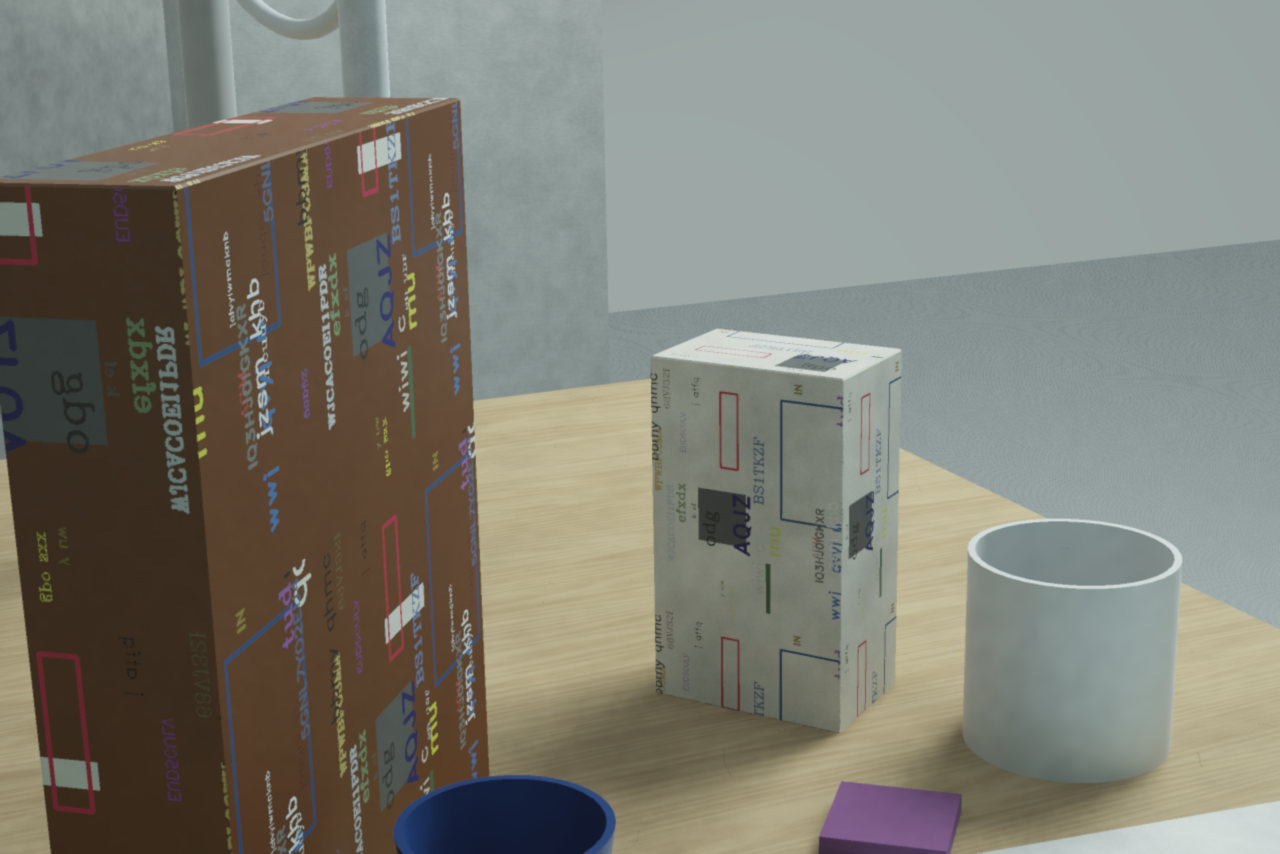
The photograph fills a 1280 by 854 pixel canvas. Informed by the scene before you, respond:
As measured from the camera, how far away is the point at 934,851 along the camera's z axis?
2.408 ft

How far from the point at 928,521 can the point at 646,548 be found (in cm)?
17.5

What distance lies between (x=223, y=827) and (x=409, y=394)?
0.176 m

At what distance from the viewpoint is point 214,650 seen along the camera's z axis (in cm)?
51.7

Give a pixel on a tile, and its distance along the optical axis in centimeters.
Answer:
(890, 821), 75.7 centimeters

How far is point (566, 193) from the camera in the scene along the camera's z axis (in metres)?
3.083

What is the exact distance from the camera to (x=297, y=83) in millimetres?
2865

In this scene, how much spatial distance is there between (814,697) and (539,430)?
1.749ft

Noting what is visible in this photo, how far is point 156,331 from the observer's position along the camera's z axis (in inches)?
19.51

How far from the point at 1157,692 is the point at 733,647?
0.190 m

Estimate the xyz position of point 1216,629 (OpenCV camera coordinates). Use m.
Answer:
(0.295, 0.104, 0.969)

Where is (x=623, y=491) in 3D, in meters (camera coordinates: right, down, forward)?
(-0.011, 0.041, 1.213)

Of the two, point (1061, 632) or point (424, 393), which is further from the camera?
point (1061, 632)

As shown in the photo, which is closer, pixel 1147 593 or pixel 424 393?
pixel 424 393

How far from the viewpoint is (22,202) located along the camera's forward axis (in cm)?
49.5

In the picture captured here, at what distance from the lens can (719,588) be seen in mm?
871

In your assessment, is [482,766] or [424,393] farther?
[482,766]

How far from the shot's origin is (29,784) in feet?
2.697
